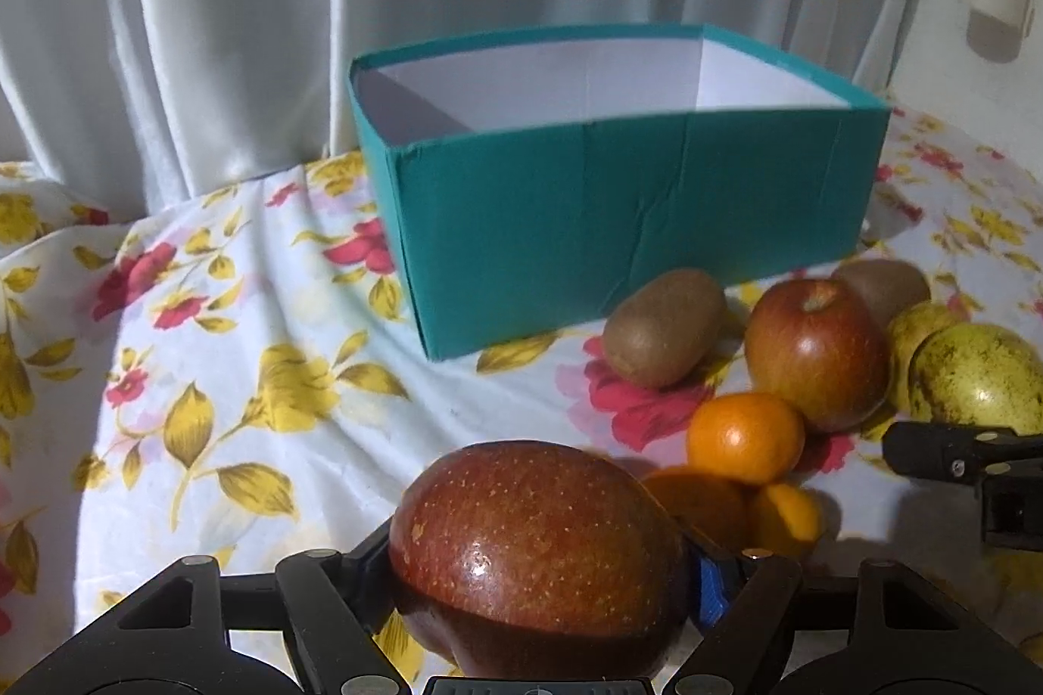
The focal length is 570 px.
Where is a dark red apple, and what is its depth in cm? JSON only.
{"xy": [536, 560], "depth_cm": 9.0}
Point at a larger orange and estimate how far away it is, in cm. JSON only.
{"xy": [746, 437], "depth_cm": 18.4}
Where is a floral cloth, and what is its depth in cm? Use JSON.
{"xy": [213, 376], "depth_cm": 26.4}
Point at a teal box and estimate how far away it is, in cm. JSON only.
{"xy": [544, 171], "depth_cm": 21.1}
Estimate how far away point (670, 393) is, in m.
0.248
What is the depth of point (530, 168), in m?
0.208
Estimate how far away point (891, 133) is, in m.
0.508
